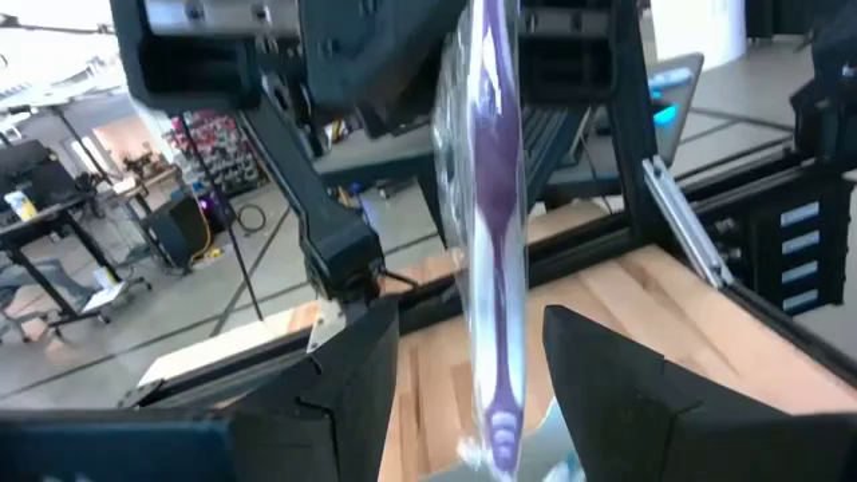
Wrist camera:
jaw alignment to the toothbrush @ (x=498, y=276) - 0.008 metres to the right / 0.007 metres up
the toothbrush depth value - 0.117 metres
